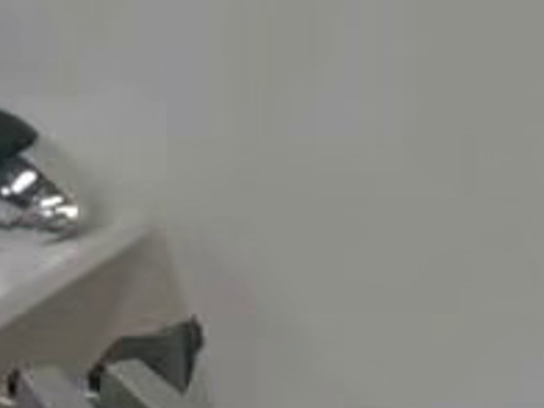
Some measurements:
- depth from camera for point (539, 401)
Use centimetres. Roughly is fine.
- 71 cm
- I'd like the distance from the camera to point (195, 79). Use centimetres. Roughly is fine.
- 74 cm
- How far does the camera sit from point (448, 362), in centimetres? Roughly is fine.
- 73 cm
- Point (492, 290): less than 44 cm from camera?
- nope
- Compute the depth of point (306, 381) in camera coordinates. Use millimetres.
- 764 mm
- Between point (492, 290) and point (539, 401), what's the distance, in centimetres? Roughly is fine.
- 9 cm
